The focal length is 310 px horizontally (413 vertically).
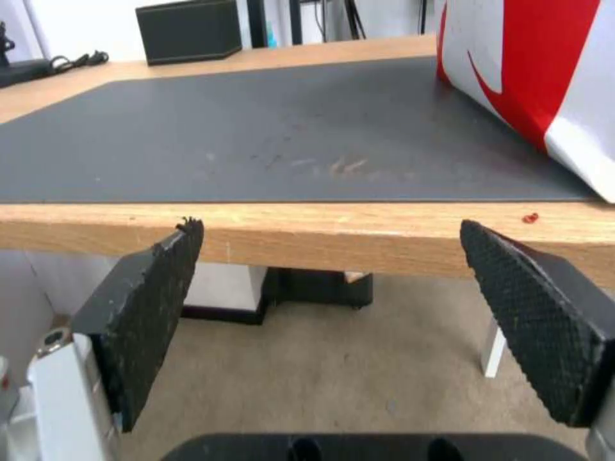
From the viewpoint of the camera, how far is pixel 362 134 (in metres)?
0.31

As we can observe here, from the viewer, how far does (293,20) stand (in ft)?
4.70

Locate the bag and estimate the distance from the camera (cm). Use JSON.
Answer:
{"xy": [544, 77], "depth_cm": 20.0}

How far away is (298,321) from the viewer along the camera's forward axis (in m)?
1.30

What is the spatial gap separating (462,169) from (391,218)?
3.11 inches

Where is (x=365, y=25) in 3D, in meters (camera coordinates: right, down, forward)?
(0.506, -1.339, 2.750)

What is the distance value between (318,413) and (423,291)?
2.045 feet

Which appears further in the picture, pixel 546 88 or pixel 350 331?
pixel 350 331

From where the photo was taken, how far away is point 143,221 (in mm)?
238

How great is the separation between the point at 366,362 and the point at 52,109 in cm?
103.1

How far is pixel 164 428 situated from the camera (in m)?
1.03

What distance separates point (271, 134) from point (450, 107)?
0.639ft

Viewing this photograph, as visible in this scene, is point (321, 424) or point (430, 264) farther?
point (321, 424)

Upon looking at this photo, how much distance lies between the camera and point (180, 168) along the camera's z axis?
11.84 inches

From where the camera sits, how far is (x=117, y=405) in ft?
0.26

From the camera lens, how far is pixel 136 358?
0.09m

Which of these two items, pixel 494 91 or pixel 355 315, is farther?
pixel 355 315

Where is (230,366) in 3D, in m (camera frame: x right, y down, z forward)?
(-0.292, 0.395, 1.175)
